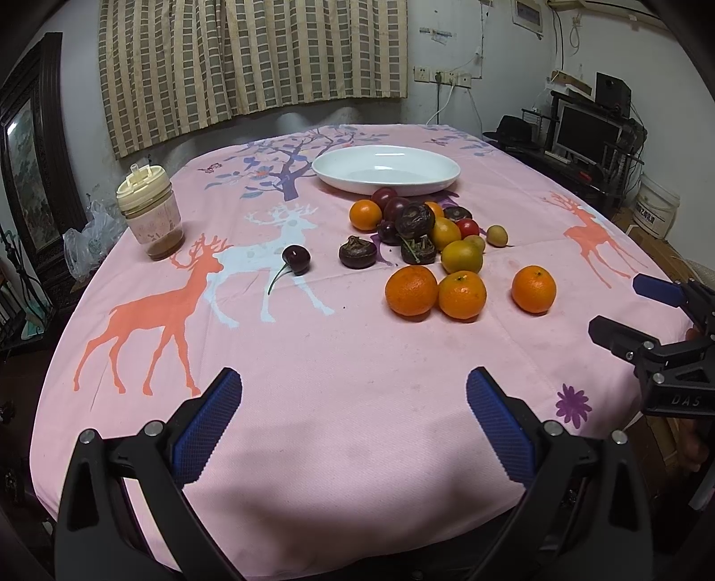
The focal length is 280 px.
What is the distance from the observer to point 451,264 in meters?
0.24

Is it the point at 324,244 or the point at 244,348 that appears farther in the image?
the point at 324,244

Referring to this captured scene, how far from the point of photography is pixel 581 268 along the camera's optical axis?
255mm

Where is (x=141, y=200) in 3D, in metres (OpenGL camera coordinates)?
(-0.261, 0.116, -0.250)

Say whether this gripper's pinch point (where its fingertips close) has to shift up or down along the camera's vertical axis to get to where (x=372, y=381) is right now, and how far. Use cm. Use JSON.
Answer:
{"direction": "down", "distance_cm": 2.5}

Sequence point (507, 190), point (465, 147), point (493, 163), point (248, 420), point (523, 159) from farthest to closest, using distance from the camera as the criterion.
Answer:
point (523, 159), point (465, 147), point (493, 163), point (507, 190), point (248, 420)

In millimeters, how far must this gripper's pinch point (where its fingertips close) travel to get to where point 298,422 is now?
66

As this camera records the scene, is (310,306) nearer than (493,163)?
Yes

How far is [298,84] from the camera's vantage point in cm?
90.4

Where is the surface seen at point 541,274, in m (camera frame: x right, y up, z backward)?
(0.168, 0.018, -0.203)

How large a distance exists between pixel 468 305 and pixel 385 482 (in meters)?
0.14

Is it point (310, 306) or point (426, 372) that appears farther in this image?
point (310, 306)

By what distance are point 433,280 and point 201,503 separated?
0.23m

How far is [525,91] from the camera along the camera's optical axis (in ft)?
3.45

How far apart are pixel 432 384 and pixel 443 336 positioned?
0.147 ft

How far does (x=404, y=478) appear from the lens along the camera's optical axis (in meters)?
0.13

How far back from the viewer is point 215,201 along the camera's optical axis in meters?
0.42

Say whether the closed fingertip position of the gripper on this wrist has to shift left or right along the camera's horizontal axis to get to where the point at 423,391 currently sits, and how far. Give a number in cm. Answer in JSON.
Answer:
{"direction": "right", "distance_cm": 4.7}

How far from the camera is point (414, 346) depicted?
20.1cm

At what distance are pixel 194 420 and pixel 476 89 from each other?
1.69 metres

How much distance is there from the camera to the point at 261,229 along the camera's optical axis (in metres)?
0.34

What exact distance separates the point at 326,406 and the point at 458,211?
0.915ft

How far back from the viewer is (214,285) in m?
0.26

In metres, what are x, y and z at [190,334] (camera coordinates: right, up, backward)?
(-0.149, -0.037, -0.217)

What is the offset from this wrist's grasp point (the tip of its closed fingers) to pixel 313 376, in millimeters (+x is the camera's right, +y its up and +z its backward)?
(-28, -23, -55)

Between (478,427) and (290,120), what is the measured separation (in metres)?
1.32

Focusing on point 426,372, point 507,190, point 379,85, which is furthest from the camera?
point 379,85
